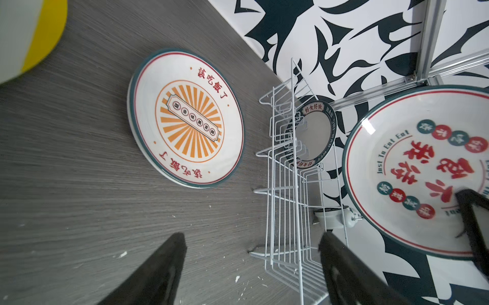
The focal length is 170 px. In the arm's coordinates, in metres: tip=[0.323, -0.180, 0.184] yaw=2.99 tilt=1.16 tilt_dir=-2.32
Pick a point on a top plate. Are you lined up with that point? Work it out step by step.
Top plate: pixel (416, 151)
Spot straight below the gripper: (249, 243)
Gap right in the image ≈ 0.230 m
Gap up in the image ≈ 0.093 m
Image right, in the arm's axes = (cos(yaw), sin(yaw)) = (cos(2.99), sin(2.99)) = (-0.989, 0.151)
Image up, in the arm's axes = (-sin(yaw), cos(yaw)) = (-0.151, -0.989)
Move = gap right · image right + gap up · image up = 0.230 · (-0.989, 0.151) + 0.093 · (-0.151, -0.989) = (-0.242, -0.057) m
Target = tip + move = (0.323, -0.180) + (-0.242, -0.057) = (0.081, -0.237) m
Distance to move = √((-0.242)² + (-0.057)²) = 0.249 m
Lined up (within 0.02 m)? 0.249 ≥ 0.02, so no
